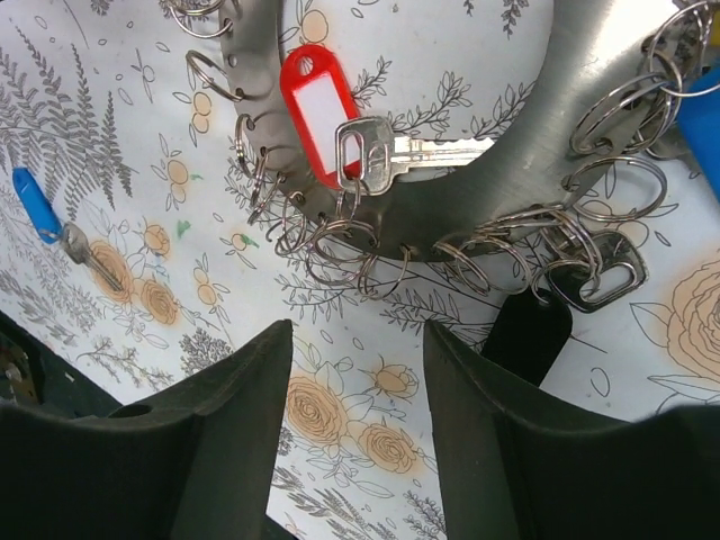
If the two were slid sideways, each keeping its distance from the camera, until they overlapped in the picture, which of the red-capped key located at <313, 84> or the blue-capped key located at <36, 203> would be partly hidden? The blue-capped key.
Advising a photographer using on-camera flash on two matching objects: which risks being underexposed, the red-capped key located at <313, 84> or the blue-capped key located at <36, 203>? The blue-capped key.
Does hugging the left side of the frame give less or more clearance from the blue-capped key located at <36, 203> than hugging the right side? Less.
Imagine showing someone this image flipped left-to-right; which object would they see farther left, the blue-capped key located at <36, 203> or the red-capped key located at <313, 84>? The red-capped key.
